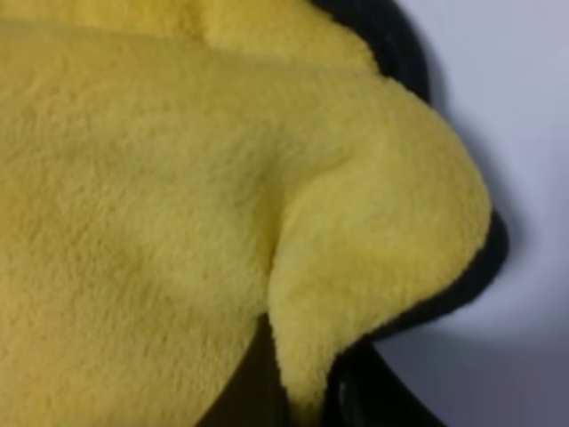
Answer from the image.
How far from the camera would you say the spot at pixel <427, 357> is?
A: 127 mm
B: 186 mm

A

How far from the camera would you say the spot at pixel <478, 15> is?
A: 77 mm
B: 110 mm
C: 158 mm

B

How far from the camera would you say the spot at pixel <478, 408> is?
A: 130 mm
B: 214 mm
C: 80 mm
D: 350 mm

A

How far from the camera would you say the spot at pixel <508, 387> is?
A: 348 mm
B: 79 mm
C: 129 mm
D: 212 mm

C

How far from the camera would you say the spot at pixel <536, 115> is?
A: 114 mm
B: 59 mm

A

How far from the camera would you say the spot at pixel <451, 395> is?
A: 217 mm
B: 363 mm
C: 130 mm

C

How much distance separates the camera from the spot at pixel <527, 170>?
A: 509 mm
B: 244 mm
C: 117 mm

C

